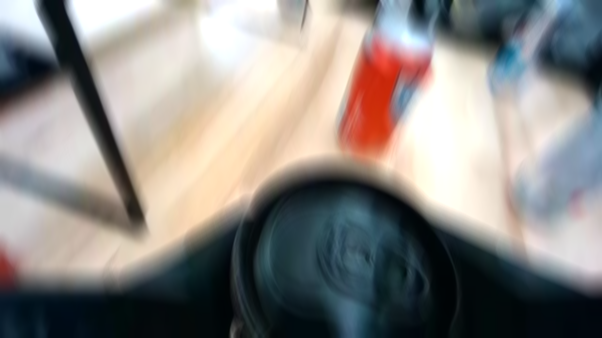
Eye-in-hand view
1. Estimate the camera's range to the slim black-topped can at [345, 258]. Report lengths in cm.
~7.7 cm
